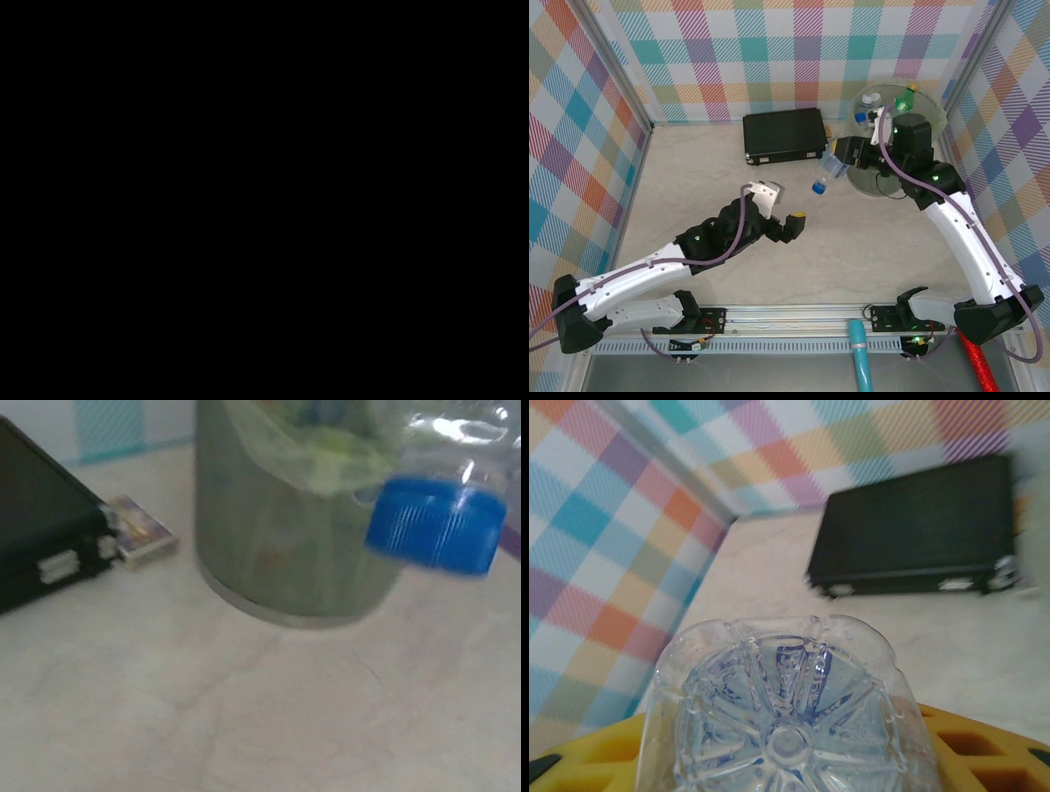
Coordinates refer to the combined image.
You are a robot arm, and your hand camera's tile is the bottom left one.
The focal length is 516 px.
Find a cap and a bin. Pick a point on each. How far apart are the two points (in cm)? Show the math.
Cap: pixel (436, 525), depth: about 12.2 cm
Bin: pixel (265, 540), depth: about 41.2 cm
Gap across the image: about 7.7 cm
Depth gap = 41.2 - 12.2 = 29.0 cm
Total distance = sqrt(gap across the image^2 + depth gap^2) = sqrt(7.7^2 + 29.0^2) = 30.0 cm
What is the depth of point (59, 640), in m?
0.427
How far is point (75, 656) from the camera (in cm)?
42.0
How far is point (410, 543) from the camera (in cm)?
12.5
